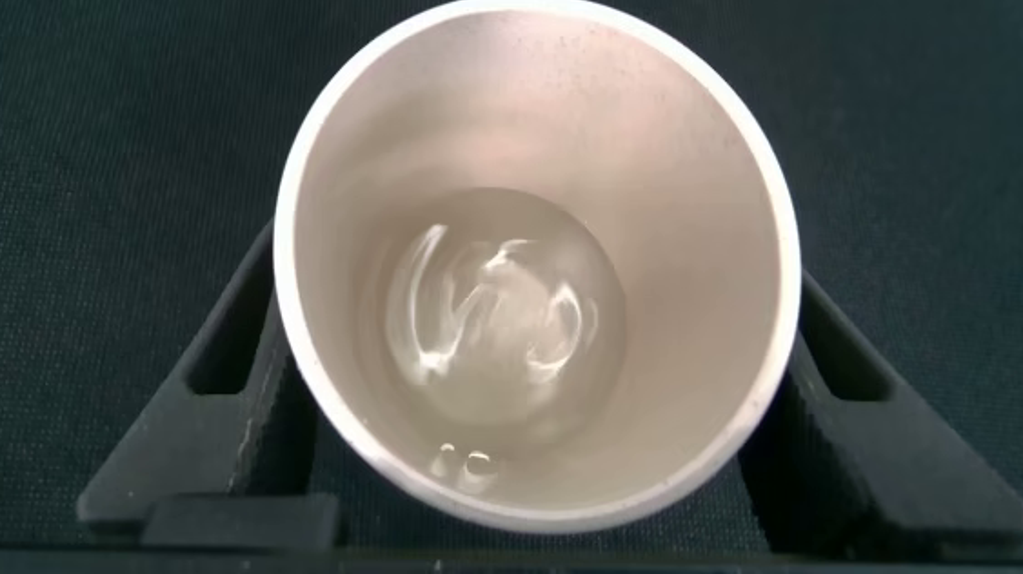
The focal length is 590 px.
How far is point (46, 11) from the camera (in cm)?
19.3
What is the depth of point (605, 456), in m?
0.089
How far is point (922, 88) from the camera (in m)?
0.221
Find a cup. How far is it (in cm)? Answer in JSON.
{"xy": [524, 93], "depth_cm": 10.0}
